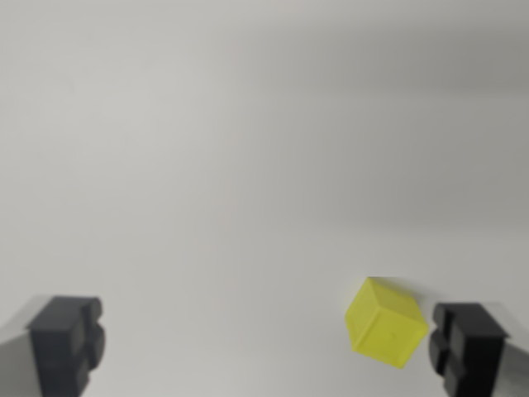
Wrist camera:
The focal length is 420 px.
### will need to grip the yellow cube, how wide is it
Answer in cm.
About 7.4 centimetres across.

